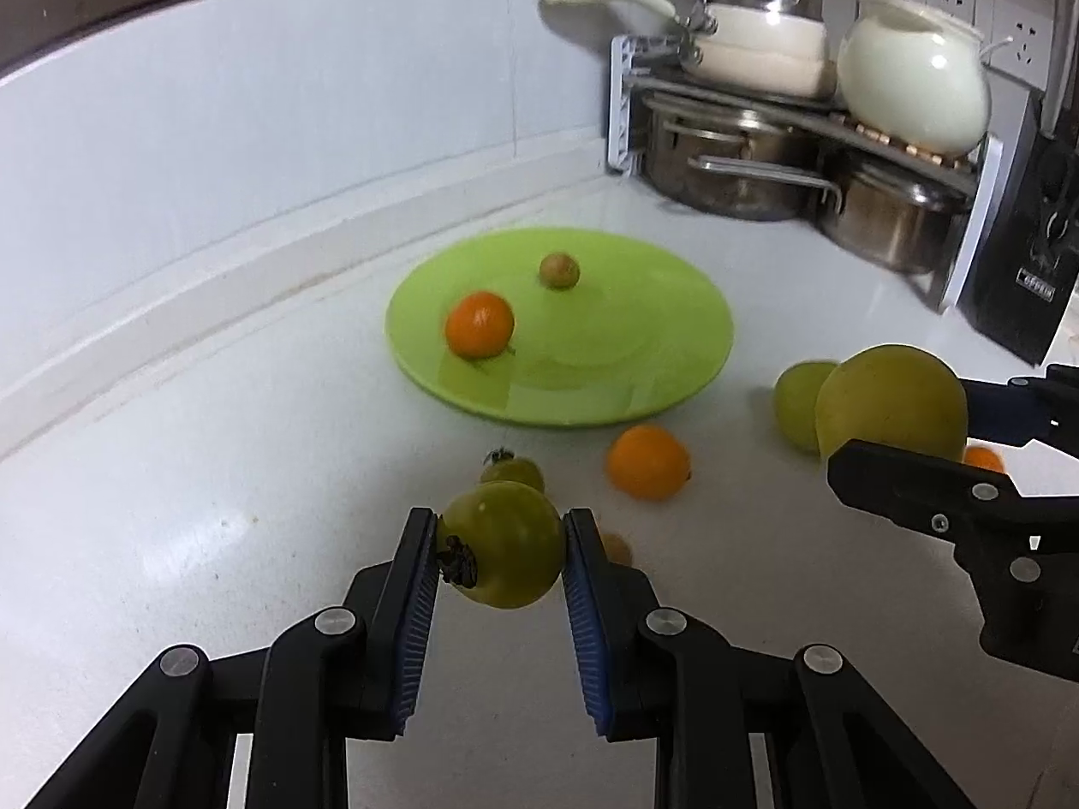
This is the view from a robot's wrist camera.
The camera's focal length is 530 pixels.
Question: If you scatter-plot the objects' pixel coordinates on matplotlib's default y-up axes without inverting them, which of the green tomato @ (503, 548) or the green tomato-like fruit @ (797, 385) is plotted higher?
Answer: The green tomato.

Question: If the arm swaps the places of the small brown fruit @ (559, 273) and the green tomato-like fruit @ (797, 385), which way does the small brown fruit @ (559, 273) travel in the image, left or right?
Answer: Right.

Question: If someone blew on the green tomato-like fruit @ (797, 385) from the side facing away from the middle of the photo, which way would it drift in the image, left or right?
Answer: Left.

